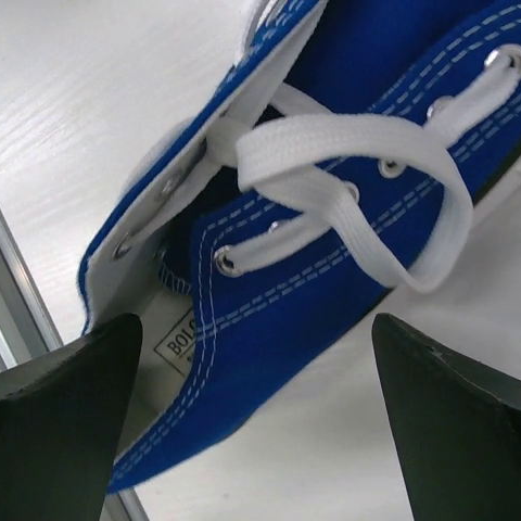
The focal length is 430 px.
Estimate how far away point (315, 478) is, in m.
0.193
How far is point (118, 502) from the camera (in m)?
0.249
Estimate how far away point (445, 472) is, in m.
0.091
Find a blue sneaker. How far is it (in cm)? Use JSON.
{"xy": [323, 185], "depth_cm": 9.9}
